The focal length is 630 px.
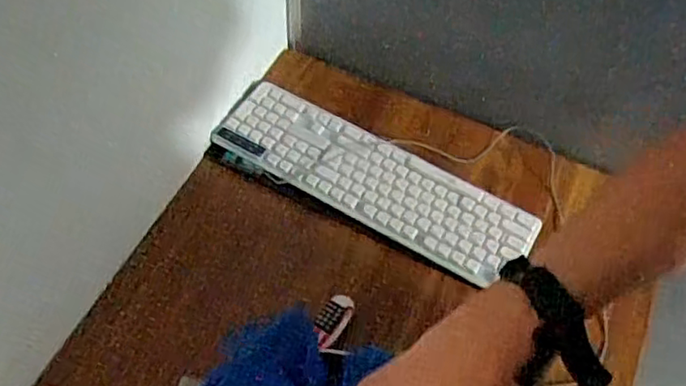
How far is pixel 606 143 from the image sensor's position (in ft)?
2.661

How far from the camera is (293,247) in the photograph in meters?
0.805

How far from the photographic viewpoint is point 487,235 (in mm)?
766

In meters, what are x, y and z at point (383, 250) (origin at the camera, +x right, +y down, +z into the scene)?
(0.050, 0.071, 0.773)

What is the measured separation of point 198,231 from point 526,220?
1.403 feet

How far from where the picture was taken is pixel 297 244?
804mm

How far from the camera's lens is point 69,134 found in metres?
0.860

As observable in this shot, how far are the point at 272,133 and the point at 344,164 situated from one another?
114 mm

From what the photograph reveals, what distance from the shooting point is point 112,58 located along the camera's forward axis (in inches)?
33.33

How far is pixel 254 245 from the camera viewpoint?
819mm

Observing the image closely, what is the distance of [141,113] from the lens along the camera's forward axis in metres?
0.889

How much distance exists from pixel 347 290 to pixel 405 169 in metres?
0.174

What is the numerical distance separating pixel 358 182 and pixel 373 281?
13.0cm

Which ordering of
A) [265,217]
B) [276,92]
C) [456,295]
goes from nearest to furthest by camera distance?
[456,295], [265,217], [276,92]

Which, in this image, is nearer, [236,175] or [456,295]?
[456,295]

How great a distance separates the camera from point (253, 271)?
32.33 inches

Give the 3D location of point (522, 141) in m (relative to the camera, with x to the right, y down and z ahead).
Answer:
(0.243, -0.070, 0.850)

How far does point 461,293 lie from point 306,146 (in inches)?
10.98

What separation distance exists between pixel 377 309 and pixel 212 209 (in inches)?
10.23

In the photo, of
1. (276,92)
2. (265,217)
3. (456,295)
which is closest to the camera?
(456,295)

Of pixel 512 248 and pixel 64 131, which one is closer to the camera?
pixel 512 248

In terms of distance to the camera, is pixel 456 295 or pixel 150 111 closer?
pixel 456 295

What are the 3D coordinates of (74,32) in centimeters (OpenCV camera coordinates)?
(-34.6, -20.7, 81.0)
